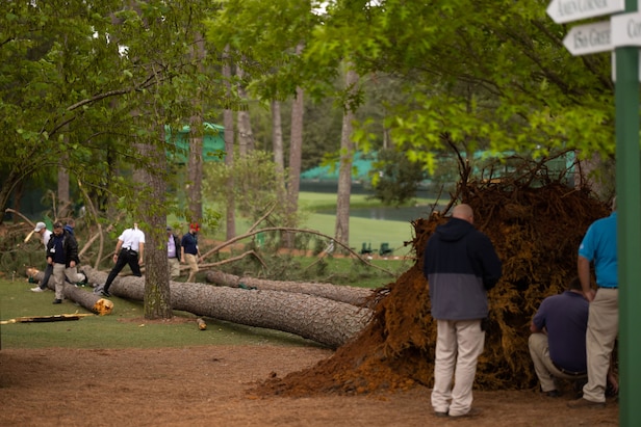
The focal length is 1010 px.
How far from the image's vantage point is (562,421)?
809 cm

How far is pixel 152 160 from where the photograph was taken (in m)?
13.3

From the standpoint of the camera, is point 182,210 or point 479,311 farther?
point 182,210

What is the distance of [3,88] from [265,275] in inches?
468

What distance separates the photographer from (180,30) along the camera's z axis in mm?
12719

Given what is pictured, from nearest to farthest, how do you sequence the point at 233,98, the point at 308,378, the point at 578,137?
the point at 578,137 → the point at 308,378 → the point at 233,98

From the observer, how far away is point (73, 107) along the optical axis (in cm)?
1159

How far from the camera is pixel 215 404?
32.9 ft

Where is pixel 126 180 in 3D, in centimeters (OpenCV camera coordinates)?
(-241, -41, 1252)

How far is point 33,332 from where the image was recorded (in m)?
17.0

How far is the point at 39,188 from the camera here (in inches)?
1987

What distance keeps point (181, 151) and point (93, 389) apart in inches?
137

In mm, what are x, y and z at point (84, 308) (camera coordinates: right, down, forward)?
(-4899, 1968, 20953)

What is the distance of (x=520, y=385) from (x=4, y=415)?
16.1ft

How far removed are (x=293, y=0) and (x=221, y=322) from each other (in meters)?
11.7

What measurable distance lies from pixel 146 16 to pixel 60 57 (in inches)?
44.2

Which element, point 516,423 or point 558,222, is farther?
point 558,222

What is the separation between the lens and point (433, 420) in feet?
27.6

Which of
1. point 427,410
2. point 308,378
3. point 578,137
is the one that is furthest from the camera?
point 308,378

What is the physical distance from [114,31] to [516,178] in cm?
530

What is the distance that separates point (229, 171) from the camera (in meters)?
38.3

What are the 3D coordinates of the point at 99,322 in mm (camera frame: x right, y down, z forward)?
(-4095, 2024, 18672)
